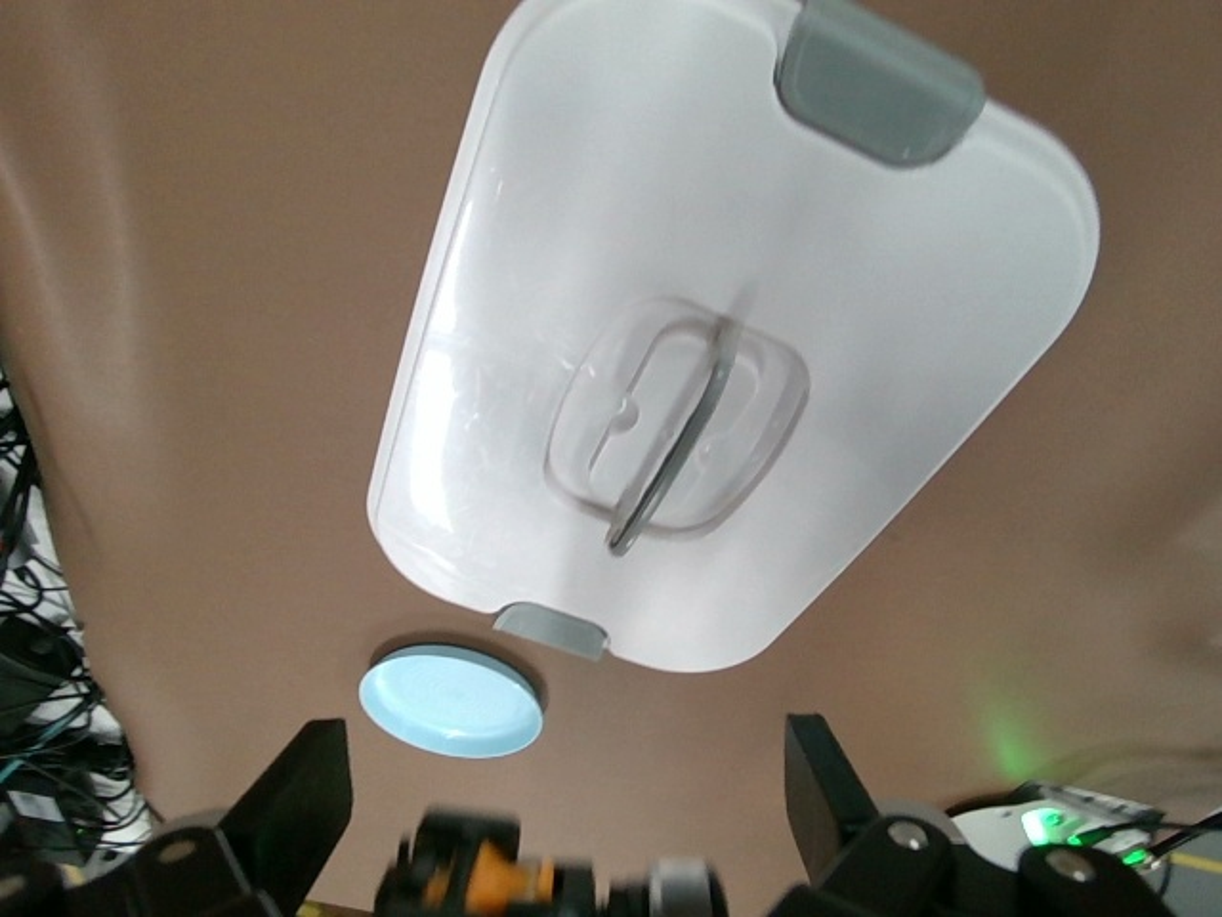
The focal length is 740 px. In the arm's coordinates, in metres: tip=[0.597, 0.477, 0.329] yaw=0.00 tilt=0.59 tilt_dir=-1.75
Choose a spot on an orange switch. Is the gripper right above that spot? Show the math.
Orange switch: pixel (487, 883)
Where the gripper would land: (566, 730)
Gap right in the image ≈ -0.011 m
Gap up in the image ≈ -0.002 m
Image right, in the arm's axes = (cos(yaw), sin(yaw)) = (cos(0.00), sin(0.00)) = (1.000, 0.000)
Image up, in the arm's axes = (-sin(yaw), cos(yaw)) = (0.000, 1.000)
Move = gap right × image right + gap up × image up = -0.011 × (1.000, 0.000) + (-0.002) × (0.000, 1.000) = (-0.011, -0.002) m
Goal = tip + move = (0.597, 0.477) + (-0.011, -0.002) = (0.586, 0.475) m
Distance to move = √((-0.011)² + (-0.002)²) = 0.011 m
Lined up (within 0.02 m)? 0.011 < 0.02, so yes
